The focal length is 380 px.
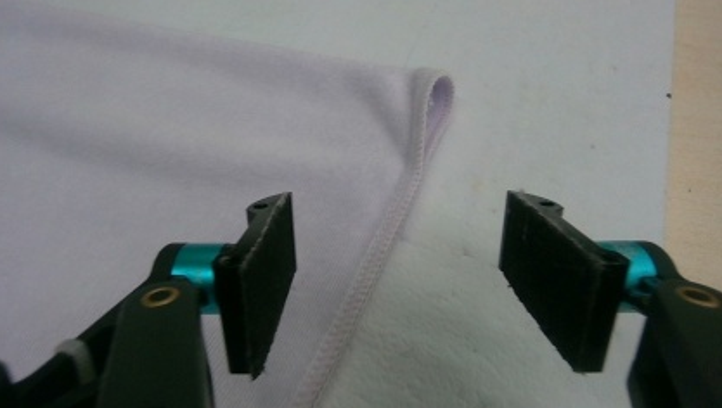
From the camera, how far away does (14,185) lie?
0.602ft

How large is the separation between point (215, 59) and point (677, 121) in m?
0.25

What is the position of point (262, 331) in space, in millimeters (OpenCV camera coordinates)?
(-20, 25, 74)

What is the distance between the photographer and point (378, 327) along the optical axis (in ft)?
0.42

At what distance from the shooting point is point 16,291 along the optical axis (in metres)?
0.15

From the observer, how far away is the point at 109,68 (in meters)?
0.23

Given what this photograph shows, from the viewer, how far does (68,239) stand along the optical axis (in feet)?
0.53

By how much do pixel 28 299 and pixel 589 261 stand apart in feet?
0.64

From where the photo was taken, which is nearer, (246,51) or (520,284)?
(520,284)

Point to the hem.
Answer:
(380, 258)

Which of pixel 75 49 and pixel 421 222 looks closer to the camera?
pixel 421 222

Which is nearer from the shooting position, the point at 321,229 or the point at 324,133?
the point at 321,229

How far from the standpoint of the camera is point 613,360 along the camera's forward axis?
0.12 metres

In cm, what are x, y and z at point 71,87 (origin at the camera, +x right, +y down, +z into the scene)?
(-17.3, -7.0, 22.3)

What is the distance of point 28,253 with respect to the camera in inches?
6.32

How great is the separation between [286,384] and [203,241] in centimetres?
6.8

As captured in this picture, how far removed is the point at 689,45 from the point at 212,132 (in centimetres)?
26.9

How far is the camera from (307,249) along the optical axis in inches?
5.81
